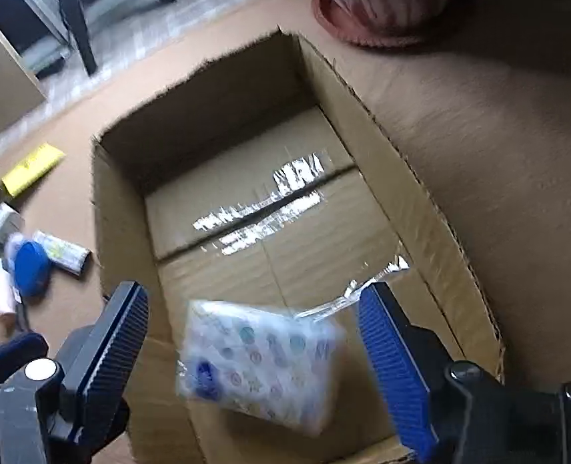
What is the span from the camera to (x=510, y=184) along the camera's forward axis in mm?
234

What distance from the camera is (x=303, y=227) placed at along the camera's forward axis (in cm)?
26.5

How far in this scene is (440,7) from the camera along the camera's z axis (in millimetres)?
278

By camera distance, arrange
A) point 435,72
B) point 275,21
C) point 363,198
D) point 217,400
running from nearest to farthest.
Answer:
1. point 217,400
2. point 363,198
3. point 435,72
4. point 275,21

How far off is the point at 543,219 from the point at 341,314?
138 millimetres

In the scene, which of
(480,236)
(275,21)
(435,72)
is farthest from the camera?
(275,21)

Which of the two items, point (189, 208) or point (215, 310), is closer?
point (215, 310)

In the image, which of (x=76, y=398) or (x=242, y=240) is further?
(x=242, y=240)

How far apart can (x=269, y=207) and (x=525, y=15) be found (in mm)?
282

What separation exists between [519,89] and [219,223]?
0.242m

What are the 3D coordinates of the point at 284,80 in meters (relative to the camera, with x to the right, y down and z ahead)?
(0.000, -0.113, 0.295)

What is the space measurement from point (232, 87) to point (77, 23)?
0.284 metres

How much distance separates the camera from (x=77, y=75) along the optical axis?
46.8cm

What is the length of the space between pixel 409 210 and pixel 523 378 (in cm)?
11.5

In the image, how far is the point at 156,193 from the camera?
31.3 centimetres

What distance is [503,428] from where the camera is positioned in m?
0.063

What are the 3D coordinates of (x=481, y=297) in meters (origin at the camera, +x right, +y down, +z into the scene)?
(0.081, 0.028, 0.155)

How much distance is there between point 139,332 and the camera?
0.352ft

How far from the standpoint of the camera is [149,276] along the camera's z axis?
0.890ft

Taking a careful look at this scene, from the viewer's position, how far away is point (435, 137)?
0.871 feet

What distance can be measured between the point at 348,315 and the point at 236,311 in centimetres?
6.5

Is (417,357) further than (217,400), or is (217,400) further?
(217,400)

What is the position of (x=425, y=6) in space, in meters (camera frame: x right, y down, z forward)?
(0.111, -0.168, 0.269)
